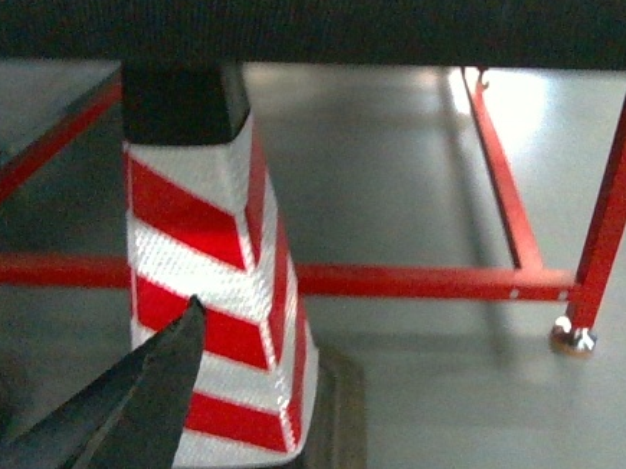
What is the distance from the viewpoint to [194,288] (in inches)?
23.86

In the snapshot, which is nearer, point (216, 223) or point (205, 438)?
point (216, 223)

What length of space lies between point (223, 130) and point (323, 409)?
49.2 centimetres

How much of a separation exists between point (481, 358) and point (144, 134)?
2.275 feet

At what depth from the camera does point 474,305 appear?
108.1 cm

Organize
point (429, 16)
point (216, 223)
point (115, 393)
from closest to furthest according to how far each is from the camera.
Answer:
1. point (115, 393)
2. point (429, 16)
3. point (216, 223)

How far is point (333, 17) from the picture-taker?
132mm

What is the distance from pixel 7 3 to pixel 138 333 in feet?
1.747

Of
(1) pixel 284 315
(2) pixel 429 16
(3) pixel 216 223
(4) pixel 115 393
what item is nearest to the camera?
(4) pixel 115 393

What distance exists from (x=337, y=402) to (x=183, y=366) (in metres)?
0.825

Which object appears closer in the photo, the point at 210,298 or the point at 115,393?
the point at 115,393

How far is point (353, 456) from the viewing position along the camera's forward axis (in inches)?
31.90

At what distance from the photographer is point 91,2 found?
135 millimetres

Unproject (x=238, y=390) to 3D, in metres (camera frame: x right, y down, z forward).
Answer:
(-0.082, 0.175, 0.669)

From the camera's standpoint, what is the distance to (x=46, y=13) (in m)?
0.139

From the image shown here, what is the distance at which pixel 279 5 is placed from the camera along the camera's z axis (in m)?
0.130

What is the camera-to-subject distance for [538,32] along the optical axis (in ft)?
0.433

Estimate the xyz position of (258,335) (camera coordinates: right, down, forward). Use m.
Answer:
(-0.057, 0.108, 0.634)

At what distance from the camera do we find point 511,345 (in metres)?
0.990

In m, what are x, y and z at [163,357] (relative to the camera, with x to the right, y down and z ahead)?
(-0.022, 0.018, 0.089)

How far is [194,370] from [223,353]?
54.7 centimetres

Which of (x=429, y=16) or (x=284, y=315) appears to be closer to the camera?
(x=429, y=16)

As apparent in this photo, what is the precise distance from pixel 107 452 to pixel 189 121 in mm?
471
